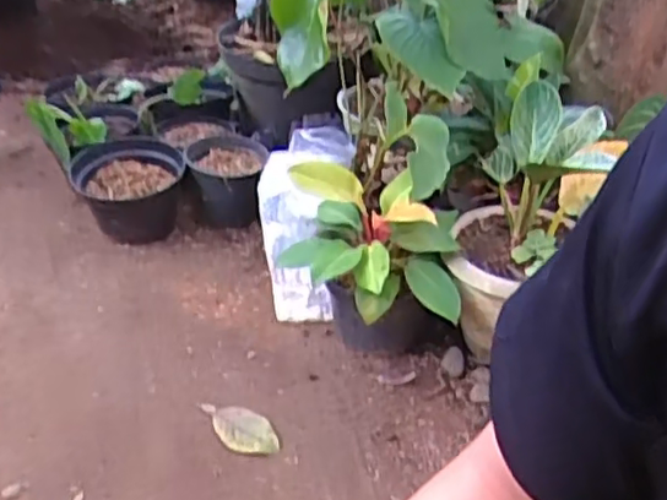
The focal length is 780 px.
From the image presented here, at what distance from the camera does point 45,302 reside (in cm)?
117.2

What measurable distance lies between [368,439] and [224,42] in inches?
32.17

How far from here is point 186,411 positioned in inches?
39.87

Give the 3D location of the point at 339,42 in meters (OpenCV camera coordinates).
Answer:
(0.010, -0.374, 1.398)

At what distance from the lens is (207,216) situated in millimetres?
1268

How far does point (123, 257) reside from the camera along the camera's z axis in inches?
49.44

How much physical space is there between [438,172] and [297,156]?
1.019 ft

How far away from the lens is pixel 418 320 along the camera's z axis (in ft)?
3.50

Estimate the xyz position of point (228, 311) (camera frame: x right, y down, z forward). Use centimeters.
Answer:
(-15.5, 9.1, 115.5)

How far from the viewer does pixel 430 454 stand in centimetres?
93.6

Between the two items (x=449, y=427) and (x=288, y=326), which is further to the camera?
(x=288, y=326)

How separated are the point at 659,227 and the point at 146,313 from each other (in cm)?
98.6

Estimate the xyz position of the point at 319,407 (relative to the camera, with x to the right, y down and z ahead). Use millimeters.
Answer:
(-18, 203, 1003)

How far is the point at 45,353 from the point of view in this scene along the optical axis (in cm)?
108.3

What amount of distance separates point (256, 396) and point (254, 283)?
0.777 feet

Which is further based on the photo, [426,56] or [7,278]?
[7,278]

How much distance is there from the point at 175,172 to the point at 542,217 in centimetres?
61.4

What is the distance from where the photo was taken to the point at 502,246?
1.03 m

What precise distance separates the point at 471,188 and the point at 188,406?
512mm

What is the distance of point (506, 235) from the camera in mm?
1054

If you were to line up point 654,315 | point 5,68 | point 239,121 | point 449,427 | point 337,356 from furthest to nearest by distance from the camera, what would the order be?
1. point 5,68
2. point 239,121
3. point 337,356
4. point 449,427
5. point 654,315

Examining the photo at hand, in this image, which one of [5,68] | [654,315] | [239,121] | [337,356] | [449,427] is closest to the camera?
[654,315]

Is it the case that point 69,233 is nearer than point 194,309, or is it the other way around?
point 194,309
